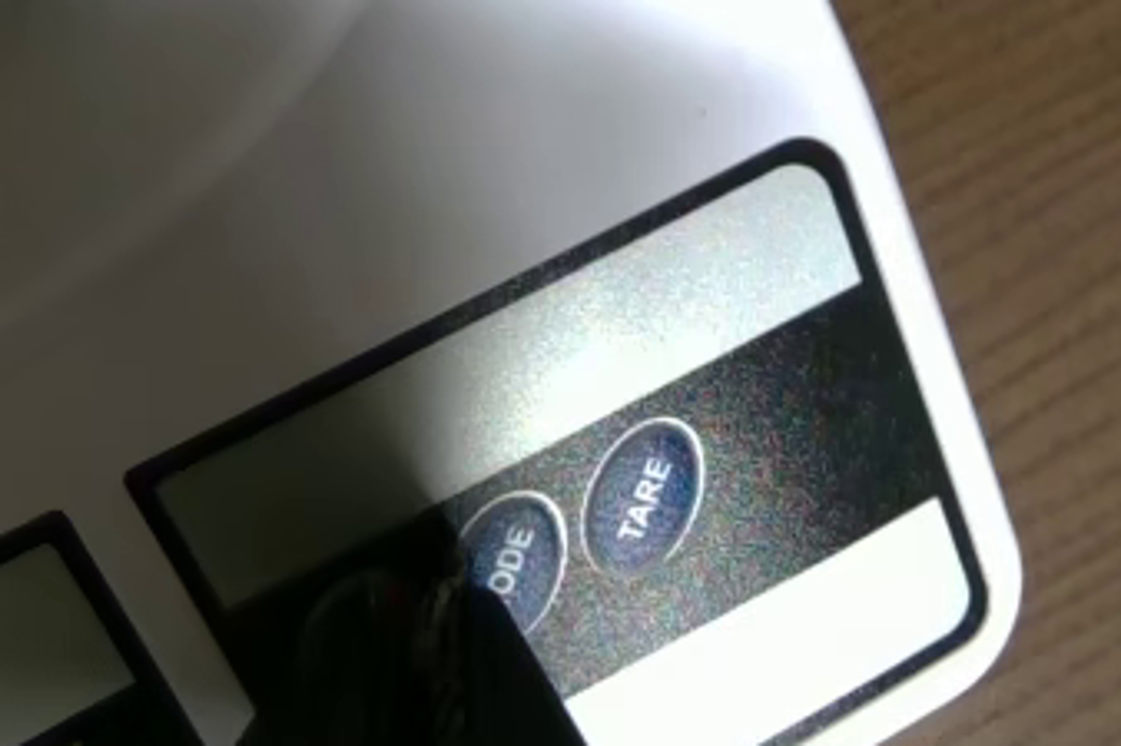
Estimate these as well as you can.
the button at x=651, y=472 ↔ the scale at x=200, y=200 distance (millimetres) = 47
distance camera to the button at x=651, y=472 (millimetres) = 98
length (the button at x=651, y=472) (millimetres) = 15
